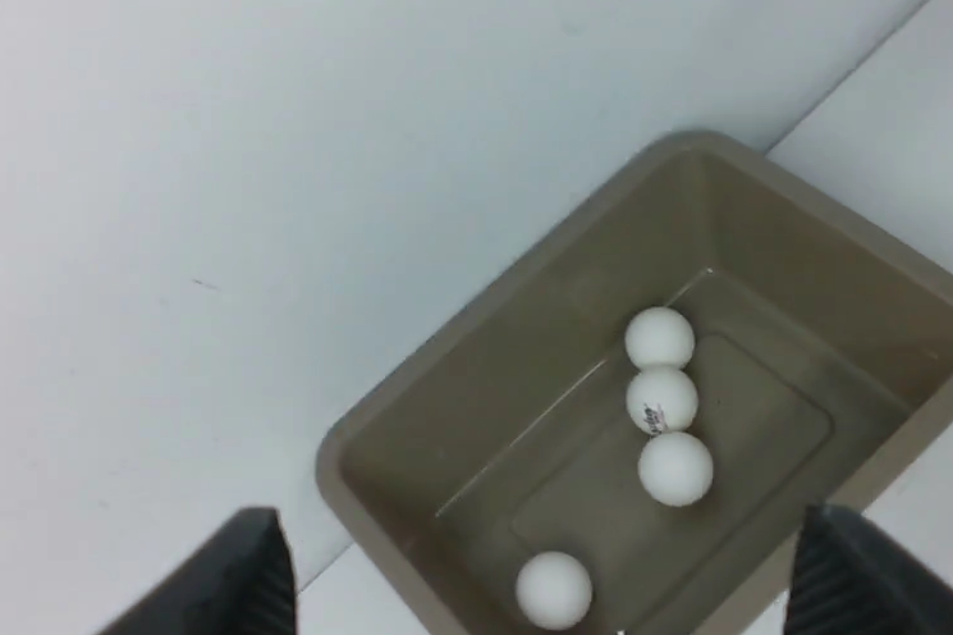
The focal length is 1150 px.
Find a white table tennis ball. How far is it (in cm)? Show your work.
Position in the image: (555, 586)
Edge pixels: (553, 552), (553, 630)
Apparent size = 630 - 552 = 78 px
True size ~ 3.9 cm
Distance = focal length * true size / apparent size = 1150 * 3.9 / 78 = 57.5 cm
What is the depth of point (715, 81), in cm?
67.1
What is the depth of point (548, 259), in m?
0.63
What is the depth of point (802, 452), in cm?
63.6
